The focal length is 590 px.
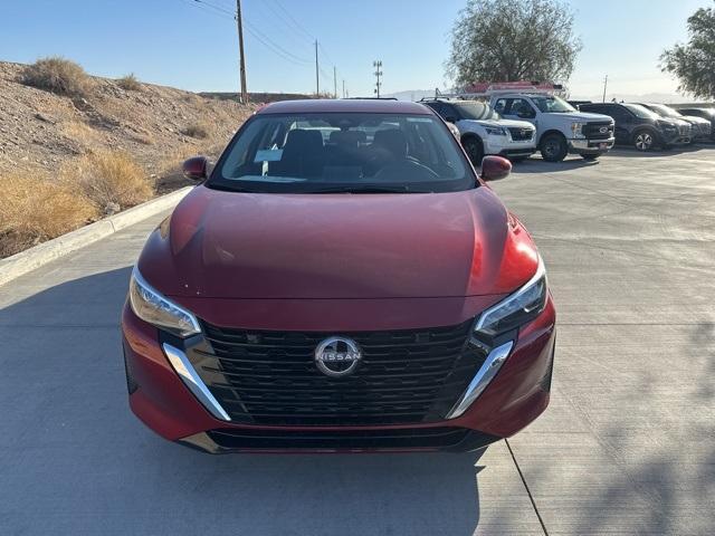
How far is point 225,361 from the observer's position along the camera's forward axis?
2.32 metres

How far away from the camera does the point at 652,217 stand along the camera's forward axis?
8.73 metres

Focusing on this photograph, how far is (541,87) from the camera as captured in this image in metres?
24.8

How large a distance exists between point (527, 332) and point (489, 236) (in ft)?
1.86

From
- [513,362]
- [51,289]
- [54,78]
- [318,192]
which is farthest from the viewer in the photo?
[54,78]

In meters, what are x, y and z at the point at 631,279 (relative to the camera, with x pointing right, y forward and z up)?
(2.63, 5.66, -0.11)

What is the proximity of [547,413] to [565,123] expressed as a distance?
48.2 ft

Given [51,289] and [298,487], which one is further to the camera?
[51,289]

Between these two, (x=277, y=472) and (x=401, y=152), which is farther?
(x=401, y=152)

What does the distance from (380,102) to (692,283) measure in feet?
11.1

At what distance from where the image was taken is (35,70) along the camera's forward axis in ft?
85.7

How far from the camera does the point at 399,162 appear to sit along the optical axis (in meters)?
3.88

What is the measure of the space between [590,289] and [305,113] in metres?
3.00

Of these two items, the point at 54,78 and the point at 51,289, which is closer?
the point at 51,289

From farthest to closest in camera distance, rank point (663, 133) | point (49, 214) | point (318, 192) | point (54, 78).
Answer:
point (54, 78) → point (663, 133) → point (49, 214) → point (318, 192)

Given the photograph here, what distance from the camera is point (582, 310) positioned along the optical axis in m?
4.81

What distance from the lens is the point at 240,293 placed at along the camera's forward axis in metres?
2.39

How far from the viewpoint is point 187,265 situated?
2.60 meters

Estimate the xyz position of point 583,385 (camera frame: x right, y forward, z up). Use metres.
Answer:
(1.37, 3.58, -0.71)

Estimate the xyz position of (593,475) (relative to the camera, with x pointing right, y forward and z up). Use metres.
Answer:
(1.10, 2.75, -0.97)

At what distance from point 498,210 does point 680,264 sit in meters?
3.99

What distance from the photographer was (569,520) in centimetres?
246

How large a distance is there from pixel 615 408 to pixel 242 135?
298 centimetres
